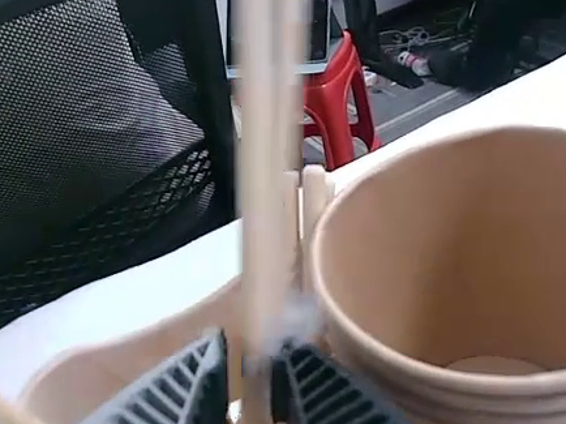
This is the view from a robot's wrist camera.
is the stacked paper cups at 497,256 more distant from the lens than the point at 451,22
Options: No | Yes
No
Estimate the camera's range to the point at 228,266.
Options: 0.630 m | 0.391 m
0.391 m
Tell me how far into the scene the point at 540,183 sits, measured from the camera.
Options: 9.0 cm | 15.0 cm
15.0 cm
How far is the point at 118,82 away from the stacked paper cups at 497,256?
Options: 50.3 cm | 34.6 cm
50.3 cm
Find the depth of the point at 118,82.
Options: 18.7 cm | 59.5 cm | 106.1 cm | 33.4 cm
59.5 cm
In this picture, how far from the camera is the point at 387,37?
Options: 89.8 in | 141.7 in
89.8 in
